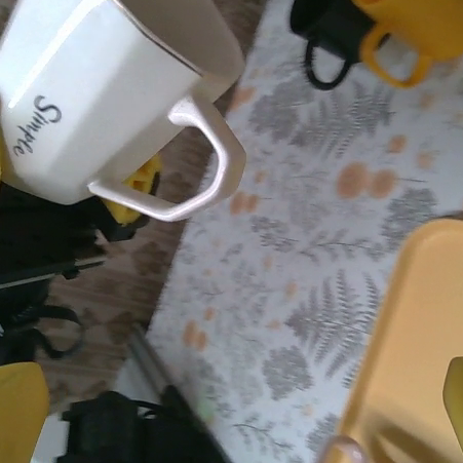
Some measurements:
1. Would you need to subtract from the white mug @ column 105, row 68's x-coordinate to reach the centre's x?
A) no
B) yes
A) no
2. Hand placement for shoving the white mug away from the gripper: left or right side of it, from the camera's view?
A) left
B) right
B) right
